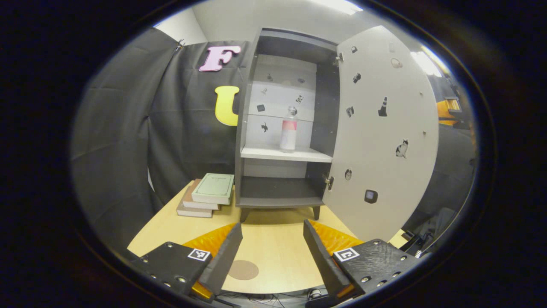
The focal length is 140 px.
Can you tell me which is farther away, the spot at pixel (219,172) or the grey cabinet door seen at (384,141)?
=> The spot at pixel (219,172)
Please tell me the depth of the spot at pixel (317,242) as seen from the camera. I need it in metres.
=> 0.092 metres
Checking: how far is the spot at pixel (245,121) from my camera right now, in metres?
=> 0.486 metres
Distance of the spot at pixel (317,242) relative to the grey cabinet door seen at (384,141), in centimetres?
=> 30.8 centimetres
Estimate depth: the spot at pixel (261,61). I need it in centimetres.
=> 60.9 centimetres
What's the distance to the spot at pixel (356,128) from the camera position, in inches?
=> 14.1 inches
